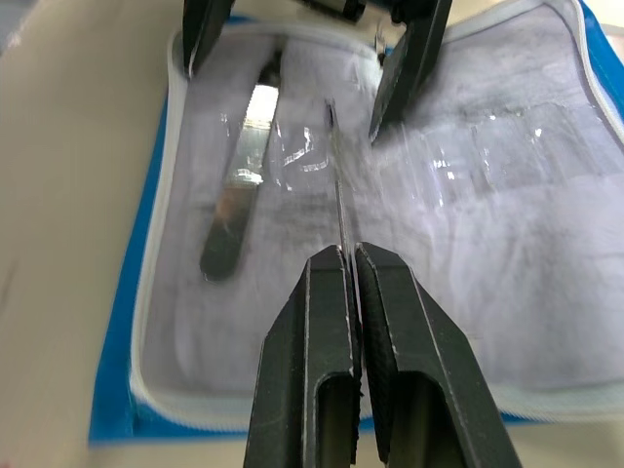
distance from camera to the spot at (x=63, y=400) (millimeters)?
95 mm, roughly.
what depth is the spot at (x=187, y=131) at
[millimeters]
Maybe 136 mm.
depth check: the spot at (x=195, y=271) beyond the spot at (x=48, y=62)?
No
Distance of the spot at (x=253, y=71) relative to the spot at (x=195, y=271) (millimeters)?
Approximately 88 mm.
Camera distance of the spot at (x=253, y=71) (millimeters)?
Close to 154 mm.
What's the depth to the spot at (x=408, y=191) (millimeters)?
Its depth is about 133 mm.
What's the spatial distance between the spot at (x=63, y=400) and the spot at (x=408, y=191) (millimeters)?
It comes to 118 mm.
What's the range from the camera to the spot at (x=111, y=181) (millimeters)?
The depth is 126 mm.
